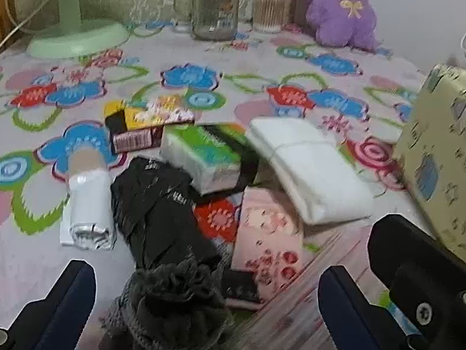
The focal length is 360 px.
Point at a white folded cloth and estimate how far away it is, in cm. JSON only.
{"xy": [310, 165], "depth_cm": 22.4}
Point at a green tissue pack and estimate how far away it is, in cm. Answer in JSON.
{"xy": [201, 154], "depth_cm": 22.9}
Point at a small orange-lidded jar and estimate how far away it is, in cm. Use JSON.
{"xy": [272, 9], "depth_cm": 58.9}
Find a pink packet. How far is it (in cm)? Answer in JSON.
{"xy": [269, 236], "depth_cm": 21.1}
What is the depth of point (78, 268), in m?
0.105
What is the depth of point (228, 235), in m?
0.226
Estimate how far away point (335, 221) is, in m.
0.234
